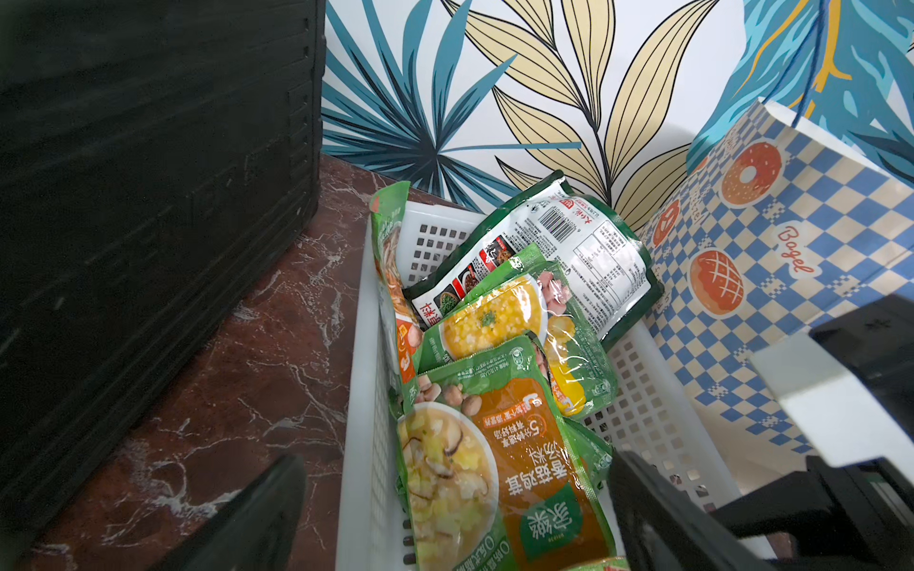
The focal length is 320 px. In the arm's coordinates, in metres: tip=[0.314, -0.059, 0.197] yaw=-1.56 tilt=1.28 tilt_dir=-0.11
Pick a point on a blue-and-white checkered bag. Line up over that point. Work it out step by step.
Blue-and-white checkered bag: at (771, 276)
Where the gripper would land: (355, 557)
Gap right in the image ≈ 0.225 m
Gap up in the image ≈ 0.131 m
Image right, in the arm's axes = (cos(yaw), sin(yaw)) = (cos(-1.56), sin(-1.56)) = (0.011, -1.000)
Image up, in the arm's axes = (-sin(yaw), cos(yaw)) = (1.000, 0.011)
Move = gap right × image right + gap up × image up = 0.225 × (0.011, -1.000) + 0.131 × (1.000, 0.011) = (0.133, -0.224) m
Goal = tip + move = (0.314, -0.059) + (0.133, -0.224) = (0.447, -0.283) m
Distance to move = √(0.133² + (-0.224)²) = 0.261 m
Already lined up (within 0.02 m)? 0.261 ≥ 0.02, so no
